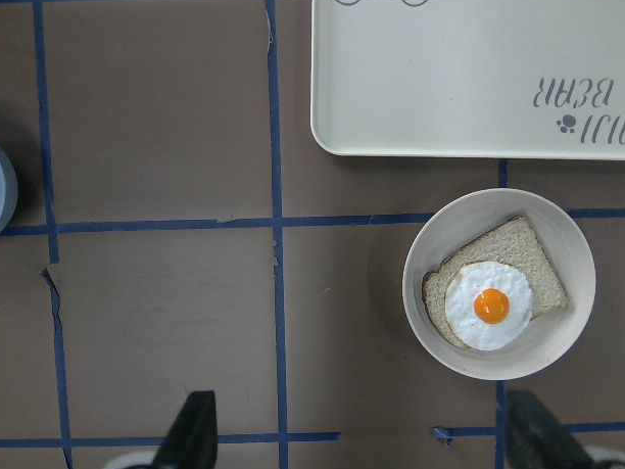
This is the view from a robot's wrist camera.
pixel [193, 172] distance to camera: 49.8 cm
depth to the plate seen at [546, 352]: 49.0 cm
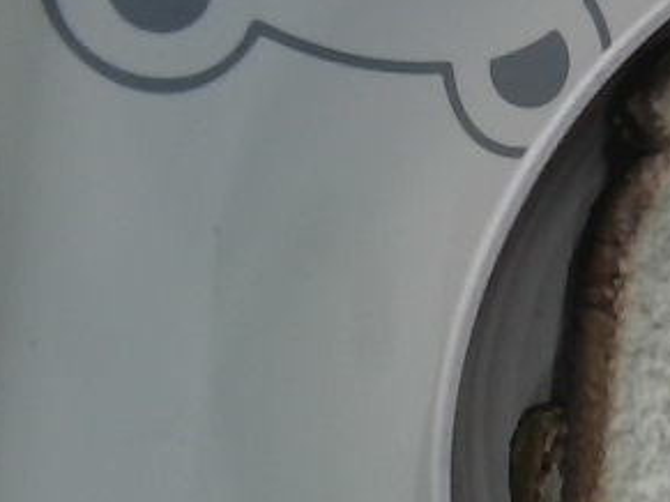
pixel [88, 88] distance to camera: 18.0 cm
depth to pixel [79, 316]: 18.7 cm
